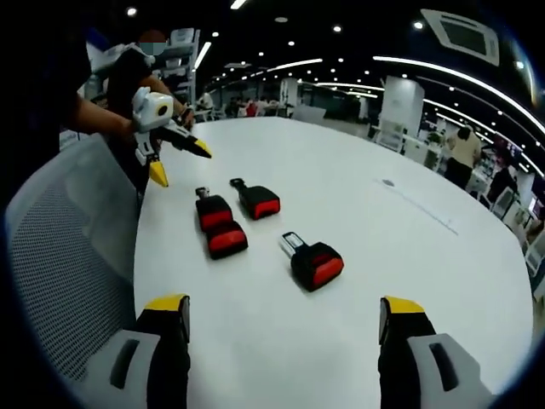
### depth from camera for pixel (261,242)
25.2 cm

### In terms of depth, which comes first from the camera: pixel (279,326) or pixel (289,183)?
Pixel (279,326)

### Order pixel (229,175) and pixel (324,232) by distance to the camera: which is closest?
Pixel (324,232)

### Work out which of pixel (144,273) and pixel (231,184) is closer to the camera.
Pixel (144,273)

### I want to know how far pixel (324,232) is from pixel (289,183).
17.1 cm

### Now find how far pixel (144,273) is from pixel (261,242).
17.3 cm

